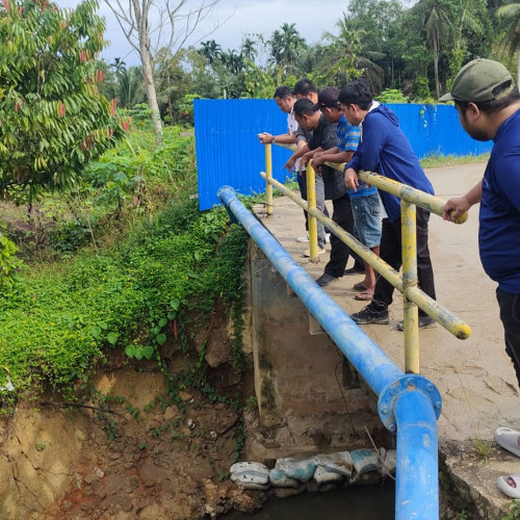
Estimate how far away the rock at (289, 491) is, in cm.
564.8
